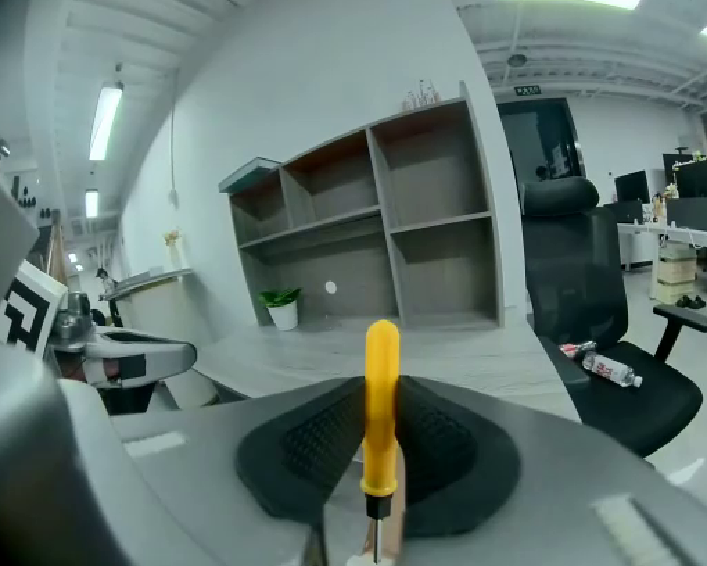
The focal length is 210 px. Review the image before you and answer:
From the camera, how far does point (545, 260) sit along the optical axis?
0.620 m

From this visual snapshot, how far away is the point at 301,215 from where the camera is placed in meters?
0.690

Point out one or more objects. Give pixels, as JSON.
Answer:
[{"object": "yellow-handled screwdriver", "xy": [380, 397]}]

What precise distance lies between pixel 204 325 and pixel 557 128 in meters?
4.659

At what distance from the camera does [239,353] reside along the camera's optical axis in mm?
657

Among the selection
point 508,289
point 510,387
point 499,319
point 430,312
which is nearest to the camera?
point 510,387

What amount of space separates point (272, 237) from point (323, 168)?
0.299 meters

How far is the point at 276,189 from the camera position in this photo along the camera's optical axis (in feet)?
2.631

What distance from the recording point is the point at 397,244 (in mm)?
558

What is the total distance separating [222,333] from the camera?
1.368 m

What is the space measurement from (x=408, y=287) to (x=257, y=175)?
625 millimetres

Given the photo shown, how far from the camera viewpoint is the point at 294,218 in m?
0.664

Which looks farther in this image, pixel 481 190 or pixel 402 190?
pixel 402 190

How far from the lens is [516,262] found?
1.578 feet

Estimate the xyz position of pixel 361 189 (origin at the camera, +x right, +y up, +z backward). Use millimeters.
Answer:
(20, 302, -643)

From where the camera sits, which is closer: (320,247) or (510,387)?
(510,387)

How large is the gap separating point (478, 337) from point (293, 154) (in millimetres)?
870

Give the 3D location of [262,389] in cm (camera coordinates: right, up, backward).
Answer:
(-21.3, -24.1, -44.5)
